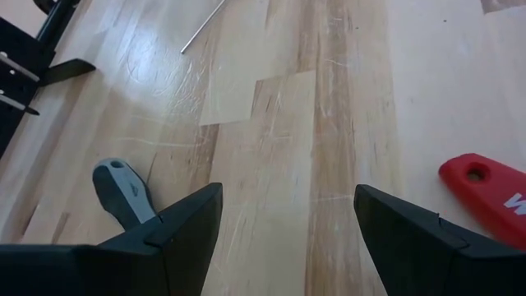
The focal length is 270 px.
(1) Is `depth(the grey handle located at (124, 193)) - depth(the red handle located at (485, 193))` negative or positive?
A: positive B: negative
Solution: A
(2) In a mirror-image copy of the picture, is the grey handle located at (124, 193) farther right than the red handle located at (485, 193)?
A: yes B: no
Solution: A
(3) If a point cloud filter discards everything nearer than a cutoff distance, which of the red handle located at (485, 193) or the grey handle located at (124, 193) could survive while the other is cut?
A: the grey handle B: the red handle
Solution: A
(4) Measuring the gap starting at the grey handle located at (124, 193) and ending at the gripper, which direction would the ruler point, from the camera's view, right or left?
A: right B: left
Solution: A
